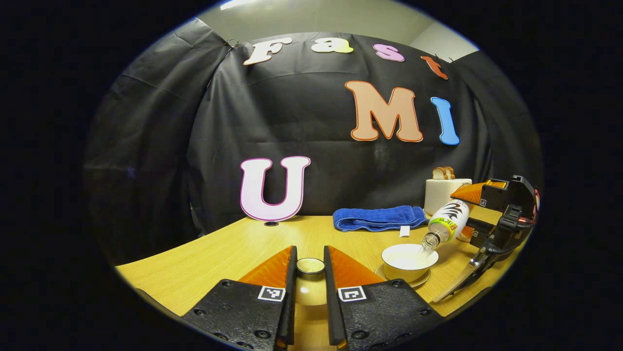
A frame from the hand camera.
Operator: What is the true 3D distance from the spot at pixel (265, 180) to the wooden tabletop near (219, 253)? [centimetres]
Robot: They're about 40.0 cm apart.
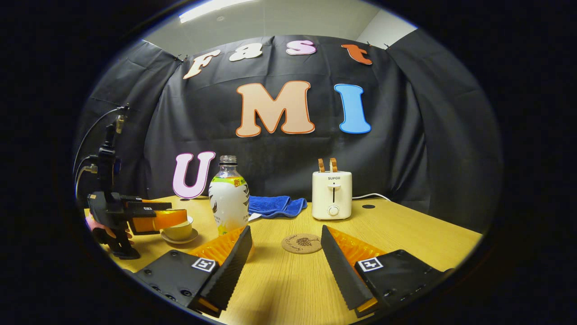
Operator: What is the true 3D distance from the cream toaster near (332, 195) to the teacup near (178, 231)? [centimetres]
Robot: They're about 40.6 cm apart.
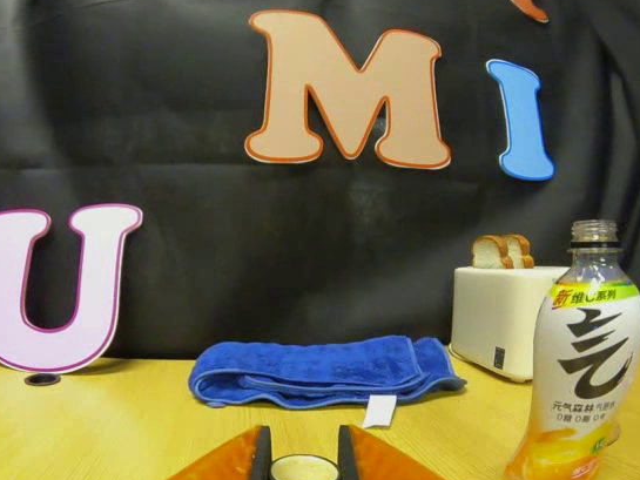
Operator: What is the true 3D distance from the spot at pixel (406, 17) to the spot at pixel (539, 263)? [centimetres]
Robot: They're about 56.7 cm apart.
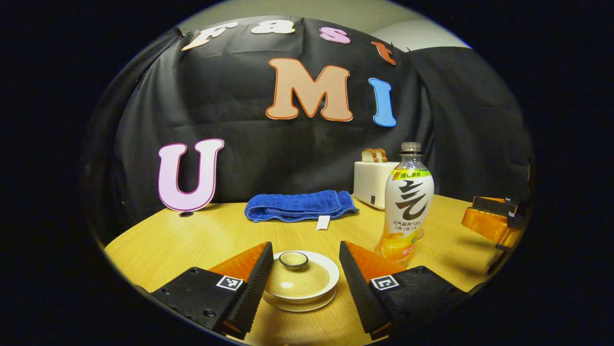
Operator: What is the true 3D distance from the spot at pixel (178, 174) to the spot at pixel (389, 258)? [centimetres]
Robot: They're about 63.7 cm apart.
